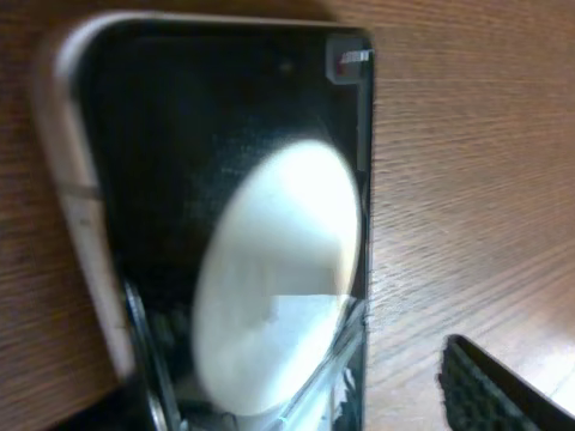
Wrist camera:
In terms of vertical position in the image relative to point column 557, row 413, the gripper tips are further up.
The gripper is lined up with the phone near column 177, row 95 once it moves 0.03 metres to the left and 0.06 metres up.
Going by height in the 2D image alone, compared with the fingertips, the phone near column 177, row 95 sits higher.
